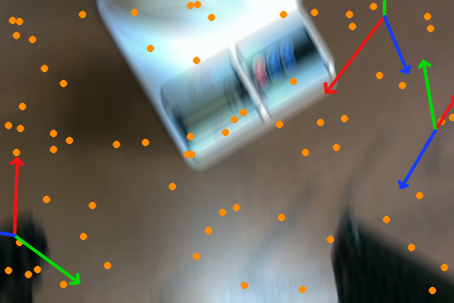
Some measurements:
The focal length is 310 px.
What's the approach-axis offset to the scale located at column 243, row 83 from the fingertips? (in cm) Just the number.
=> 17.8
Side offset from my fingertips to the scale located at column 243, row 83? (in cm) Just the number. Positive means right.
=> 4.3
